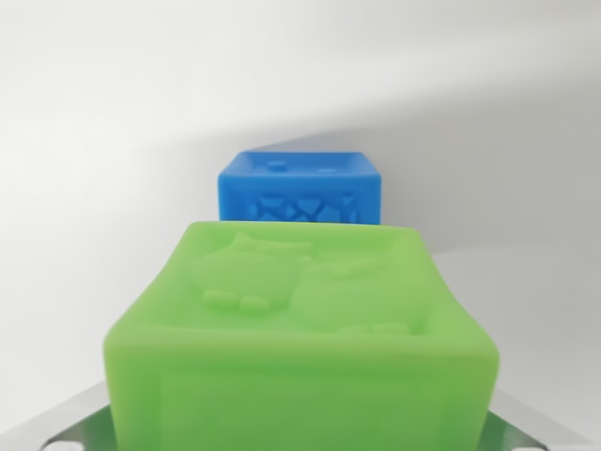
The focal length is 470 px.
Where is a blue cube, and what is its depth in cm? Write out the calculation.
Pixel: (310, 187)
Opposite edges: (219, 184), (380, 188)
Apparent span = sqrt((380 - 219)**2 + (188 - 184)**2) = 161 px
Real span ~ 5.2 cm
Distance from the camera = focal length * real span / apparent span = 470 * 5.2 / 161 = 15.2 cm
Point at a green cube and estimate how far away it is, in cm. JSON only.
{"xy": [226, 362], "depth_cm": 7.1}
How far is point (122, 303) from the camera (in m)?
0.218
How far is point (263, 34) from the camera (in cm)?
18.6
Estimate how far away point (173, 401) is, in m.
0.074
